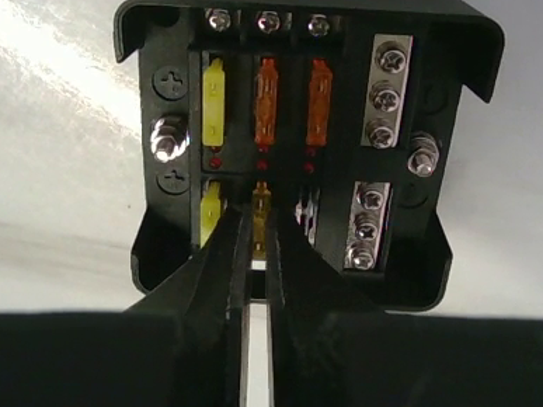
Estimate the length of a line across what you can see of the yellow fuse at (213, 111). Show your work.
Actual span ≈ 2.2 cm
Edges: (213, 59), (213, 146)
Span in the image = 146 - 59 = 87 px
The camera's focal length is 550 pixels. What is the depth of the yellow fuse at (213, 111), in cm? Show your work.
Depth = focal length × actual span / span in the image = 550 × 2.2 / 87 = 13.9 cm
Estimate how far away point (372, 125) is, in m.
0.141
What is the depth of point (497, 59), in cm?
12.5
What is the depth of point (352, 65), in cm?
13.3
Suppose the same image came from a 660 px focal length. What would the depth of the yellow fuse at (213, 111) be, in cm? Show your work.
Depth = focal length × actual span / span in the image = 660 × 2.2 / 87 = 16.7 cm
